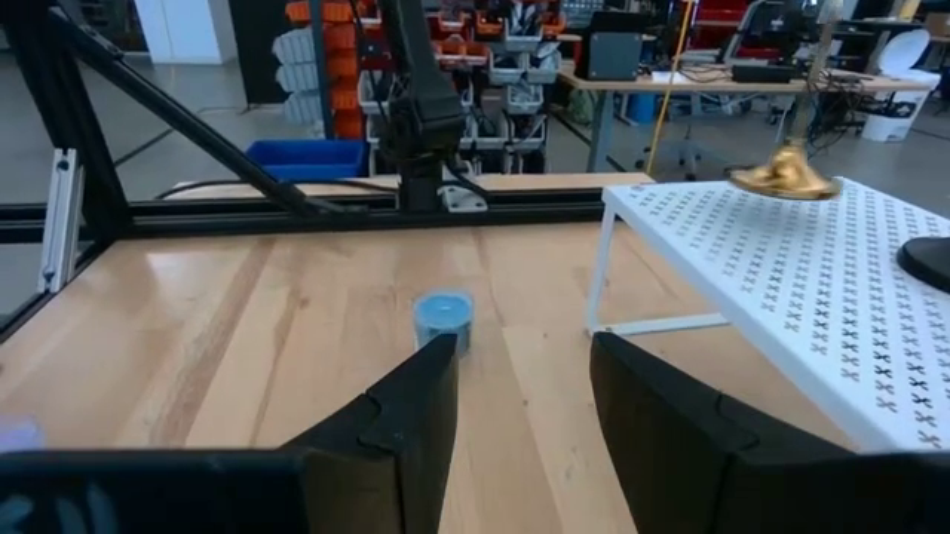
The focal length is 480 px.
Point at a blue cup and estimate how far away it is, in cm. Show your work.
Location: (443, 315)
Edges: (413, 321), (471, 321)
Apparent size = 471 − 413 = 58 px
Real size ≈ 4.7 cm
Depth = focal length × real size / apparent size = 480 × 4.7 / 58 = 38.9 cm
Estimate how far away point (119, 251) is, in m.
0.533
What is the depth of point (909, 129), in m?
4.280
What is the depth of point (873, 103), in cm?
377.8
